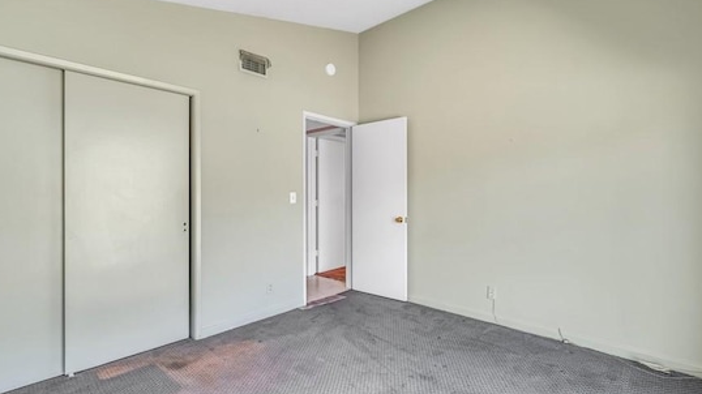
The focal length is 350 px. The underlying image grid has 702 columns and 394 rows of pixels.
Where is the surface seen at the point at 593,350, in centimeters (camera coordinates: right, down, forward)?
(188, 119, 272)

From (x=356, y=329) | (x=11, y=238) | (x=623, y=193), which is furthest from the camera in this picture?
(x=356, y=329)

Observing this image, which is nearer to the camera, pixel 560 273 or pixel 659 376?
pixel 659 376

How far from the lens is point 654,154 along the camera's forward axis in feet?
8.00

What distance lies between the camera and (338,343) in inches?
113

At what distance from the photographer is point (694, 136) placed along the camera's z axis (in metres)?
2.29

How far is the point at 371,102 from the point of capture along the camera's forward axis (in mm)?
4243

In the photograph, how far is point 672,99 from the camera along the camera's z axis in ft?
7.75

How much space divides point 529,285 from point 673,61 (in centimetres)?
195

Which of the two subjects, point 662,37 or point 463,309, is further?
point 463,309

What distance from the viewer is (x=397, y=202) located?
3.93 metres

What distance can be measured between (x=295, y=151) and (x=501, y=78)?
2100 mm

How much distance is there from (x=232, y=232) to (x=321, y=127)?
2393mm

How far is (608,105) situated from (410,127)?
1.80m

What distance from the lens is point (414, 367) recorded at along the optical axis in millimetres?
2480

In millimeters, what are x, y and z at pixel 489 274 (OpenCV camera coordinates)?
(1308, 729, 3298)

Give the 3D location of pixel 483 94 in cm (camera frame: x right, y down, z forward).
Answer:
(125, -97, 330)

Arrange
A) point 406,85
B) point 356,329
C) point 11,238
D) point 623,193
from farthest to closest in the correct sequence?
point 406,85, point 356,329, point 623,193, point 11,238

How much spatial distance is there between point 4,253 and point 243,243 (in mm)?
1551

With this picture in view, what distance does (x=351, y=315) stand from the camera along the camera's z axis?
3526 mm

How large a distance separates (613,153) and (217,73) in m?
3.25

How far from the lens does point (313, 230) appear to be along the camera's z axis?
5.30 m
